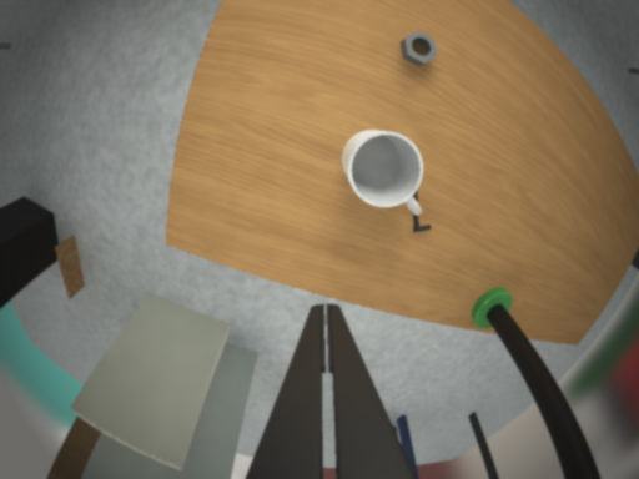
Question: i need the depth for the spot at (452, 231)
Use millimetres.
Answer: 338 mm

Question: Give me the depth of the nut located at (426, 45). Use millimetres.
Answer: 223 mm

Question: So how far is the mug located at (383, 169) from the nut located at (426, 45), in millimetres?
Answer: 172 mm

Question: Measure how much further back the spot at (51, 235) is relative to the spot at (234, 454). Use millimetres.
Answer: 259 mm

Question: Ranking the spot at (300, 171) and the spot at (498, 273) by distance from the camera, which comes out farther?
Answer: The spot at (498, 273)

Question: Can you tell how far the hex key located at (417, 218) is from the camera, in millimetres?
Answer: 324 mm

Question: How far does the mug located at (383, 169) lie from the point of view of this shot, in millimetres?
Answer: 299 mm

